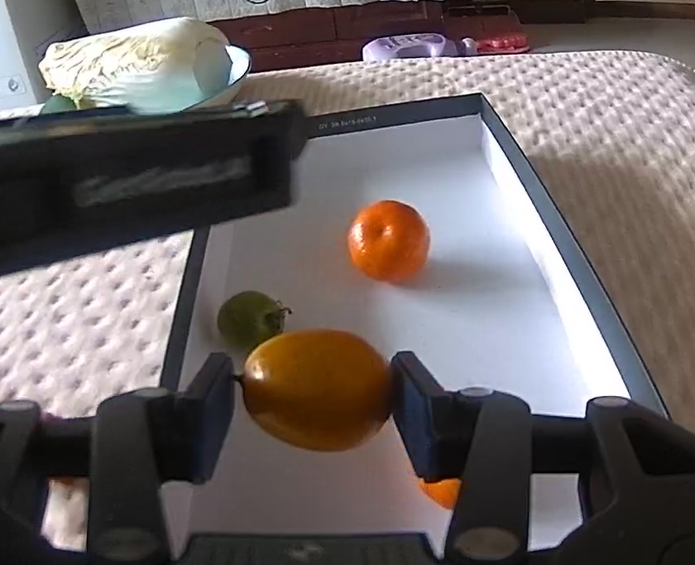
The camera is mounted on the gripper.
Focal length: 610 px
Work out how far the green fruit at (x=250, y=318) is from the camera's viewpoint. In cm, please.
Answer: 27.2 cm.
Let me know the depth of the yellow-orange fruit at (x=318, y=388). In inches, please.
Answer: 4.9 in.
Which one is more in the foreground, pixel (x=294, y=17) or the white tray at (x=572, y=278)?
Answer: The white tray at (x=572, y=278).
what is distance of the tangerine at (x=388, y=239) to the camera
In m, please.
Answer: 0.292 m.
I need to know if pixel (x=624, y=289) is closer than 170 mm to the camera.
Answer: No.
